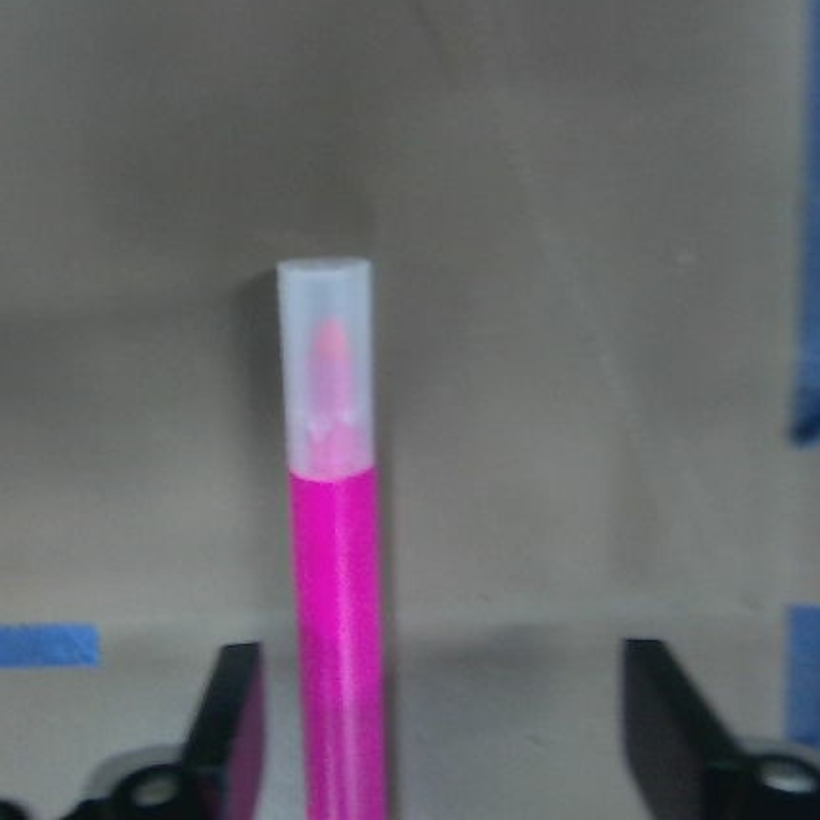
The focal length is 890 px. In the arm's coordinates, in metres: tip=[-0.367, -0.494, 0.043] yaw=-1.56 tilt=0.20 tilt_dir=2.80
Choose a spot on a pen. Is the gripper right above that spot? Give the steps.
Pen: at (340, 631)
Spot straight below the gripper: (439, 572)
Error right in the picture ≈ -0.020 m
Error up in the picture ≈ -0.006 m
Picture right, in the arm's axes = (cos(yaw), sin(yaw)) = (cos(-1.56), sin(-1.56)) = (0.011, -1.000)
Picture up, in the arm's axes = (-sin(yaw), cos(yaw)) = (1.000, 0.011)
Move = error right × picture right + error up × picture up = -0.020 × (0.011, -1.000) + (-0.006) × (1.000, 0.011) = (-0.006, 0.020) m
Target = tip + move = (-0.367, -0.494) + (-0.006, 0.020) = (-0.373, -0.474) m
Length of the move = √((-0.006)² + 0.020²) = 0.021 m
Lined up (within 0.02 m)? 0.021 ≥ 0.02, so no
